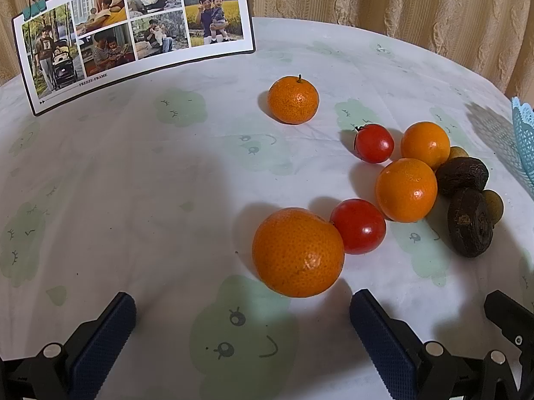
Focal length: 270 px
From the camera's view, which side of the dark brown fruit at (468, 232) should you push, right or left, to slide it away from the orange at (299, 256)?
Left.
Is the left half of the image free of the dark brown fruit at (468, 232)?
Yes.
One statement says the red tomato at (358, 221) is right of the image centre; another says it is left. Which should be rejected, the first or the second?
The second.
